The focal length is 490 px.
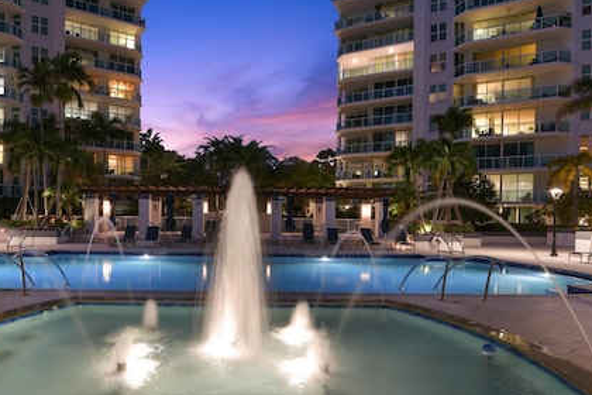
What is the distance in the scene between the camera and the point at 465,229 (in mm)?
32243

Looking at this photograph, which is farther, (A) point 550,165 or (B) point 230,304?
(A) point 550,165

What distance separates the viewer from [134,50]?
55.1 meters

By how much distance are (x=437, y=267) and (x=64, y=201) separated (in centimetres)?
2707

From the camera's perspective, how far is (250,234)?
1193cm

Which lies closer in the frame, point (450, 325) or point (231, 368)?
point (231, 368)

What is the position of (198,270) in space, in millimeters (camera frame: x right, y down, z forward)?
(-3921, 2904, 19200)

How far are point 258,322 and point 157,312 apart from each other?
7.69ft

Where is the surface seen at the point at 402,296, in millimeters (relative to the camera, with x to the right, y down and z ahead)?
(2540, 2425, 12221)

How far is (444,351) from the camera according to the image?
858cm

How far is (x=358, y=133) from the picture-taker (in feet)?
185

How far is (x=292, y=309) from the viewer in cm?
1093

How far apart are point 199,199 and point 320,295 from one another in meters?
22.2

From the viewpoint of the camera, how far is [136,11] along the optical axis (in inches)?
2228

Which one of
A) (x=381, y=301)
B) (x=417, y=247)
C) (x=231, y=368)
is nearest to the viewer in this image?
(x=231, y=368)

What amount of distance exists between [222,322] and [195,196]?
24.2 metres

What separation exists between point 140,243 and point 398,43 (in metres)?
36.7

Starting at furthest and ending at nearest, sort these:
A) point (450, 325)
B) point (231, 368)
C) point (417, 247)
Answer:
point (417, 247) > point (450, 325) > point (231, 368)

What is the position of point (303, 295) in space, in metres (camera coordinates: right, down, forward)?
(0.16, 2.32, 11.59)

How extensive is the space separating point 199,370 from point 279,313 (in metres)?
3.65

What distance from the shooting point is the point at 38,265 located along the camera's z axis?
61.8ft

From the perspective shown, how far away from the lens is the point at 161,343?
27.5ft

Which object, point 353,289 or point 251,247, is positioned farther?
point 353,289
